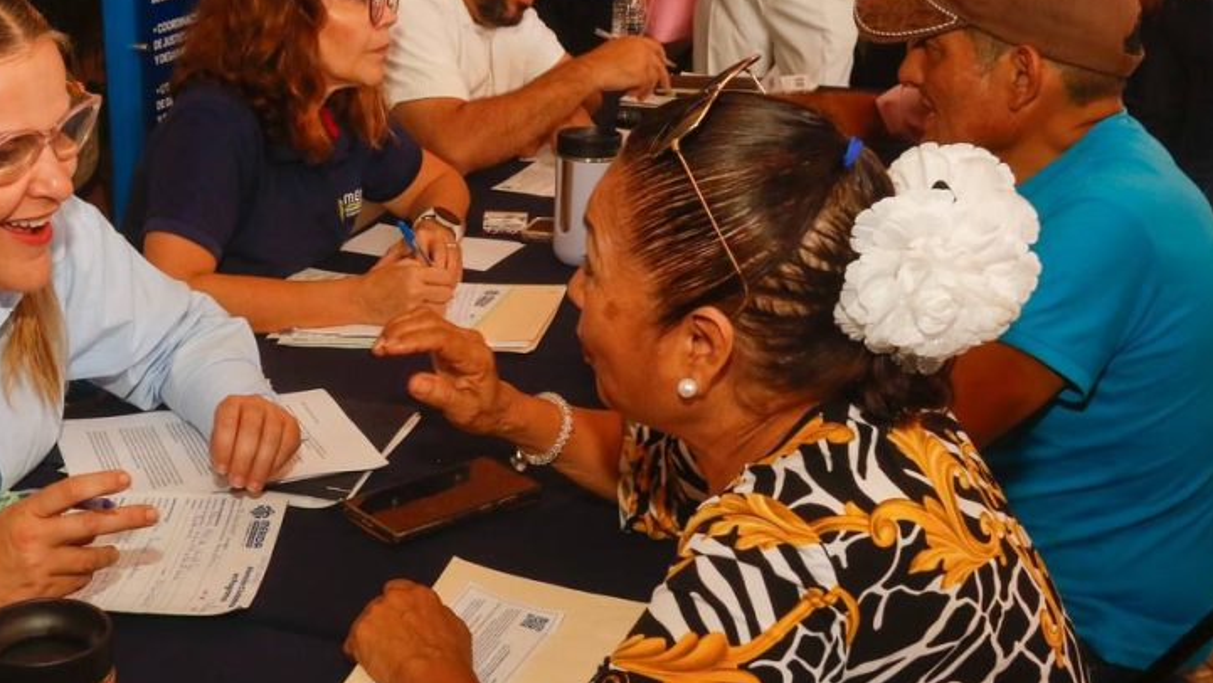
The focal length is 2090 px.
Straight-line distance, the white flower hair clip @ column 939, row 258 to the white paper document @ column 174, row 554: 62 centimeters.
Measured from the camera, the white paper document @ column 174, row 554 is 157 centimeters away.
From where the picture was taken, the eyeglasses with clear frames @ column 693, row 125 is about 130 centimeters away.
